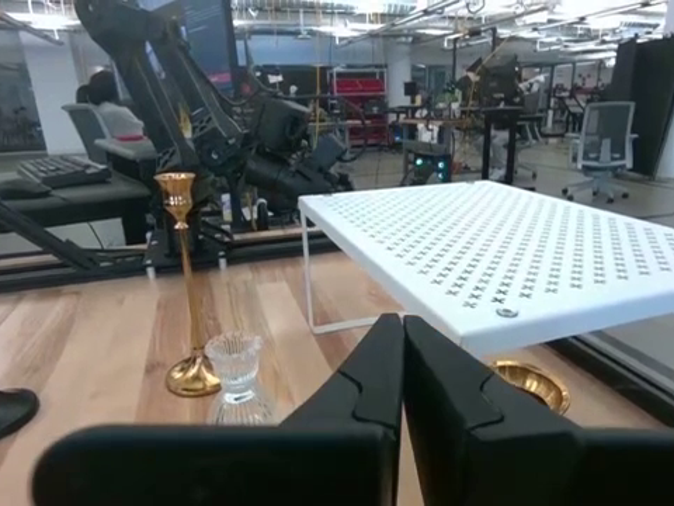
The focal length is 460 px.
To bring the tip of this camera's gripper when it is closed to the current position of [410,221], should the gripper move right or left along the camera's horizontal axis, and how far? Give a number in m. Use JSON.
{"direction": "right", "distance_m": 0.044}

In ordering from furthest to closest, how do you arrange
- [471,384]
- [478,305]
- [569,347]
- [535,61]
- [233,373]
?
[535,61] > [569,347] > [233,373] > [478,305] > [471,384]

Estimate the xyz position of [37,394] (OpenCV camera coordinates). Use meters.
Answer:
(-0.270, 0.127, 0.422)

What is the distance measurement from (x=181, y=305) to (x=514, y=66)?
4.131 metres

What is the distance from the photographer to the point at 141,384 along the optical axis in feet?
1.406

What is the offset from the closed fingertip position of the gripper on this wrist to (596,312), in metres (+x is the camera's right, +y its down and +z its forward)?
(0.103, 0.008, 0.095)

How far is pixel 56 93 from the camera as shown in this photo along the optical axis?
3803mm

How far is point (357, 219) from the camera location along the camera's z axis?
0.376m

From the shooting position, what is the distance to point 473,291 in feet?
0.740

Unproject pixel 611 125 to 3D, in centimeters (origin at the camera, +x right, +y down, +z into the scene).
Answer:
(271.0, -125.4, 435.9)

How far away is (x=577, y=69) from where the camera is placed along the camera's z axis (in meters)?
4.734

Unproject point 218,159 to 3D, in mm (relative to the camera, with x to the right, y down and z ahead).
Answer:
(-167, -132, 656)

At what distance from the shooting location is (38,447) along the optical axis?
1.166 ft

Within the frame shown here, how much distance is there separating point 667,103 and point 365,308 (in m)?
5.692

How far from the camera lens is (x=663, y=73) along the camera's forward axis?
470.3 centimetres

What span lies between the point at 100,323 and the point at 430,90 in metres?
4.312

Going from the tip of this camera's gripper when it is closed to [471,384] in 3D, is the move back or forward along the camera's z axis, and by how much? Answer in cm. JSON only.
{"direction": "back", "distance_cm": 4.1}

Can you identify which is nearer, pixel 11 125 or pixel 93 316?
pixel 93 316

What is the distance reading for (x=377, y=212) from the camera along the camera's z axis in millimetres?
395

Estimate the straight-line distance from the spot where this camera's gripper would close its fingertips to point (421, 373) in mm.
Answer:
31

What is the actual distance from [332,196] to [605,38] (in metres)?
5.567

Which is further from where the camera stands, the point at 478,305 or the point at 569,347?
the point at 569,347

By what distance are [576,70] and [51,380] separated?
18.024 ft

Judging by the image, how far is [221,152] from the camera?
654 millimetres

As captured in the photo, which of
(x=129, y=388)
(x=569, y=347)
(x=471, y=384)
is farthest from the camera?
(x=569, y=347)

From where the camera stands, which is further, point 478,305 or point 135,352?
point 135,352

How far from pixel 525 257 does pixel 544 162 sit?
5087mm
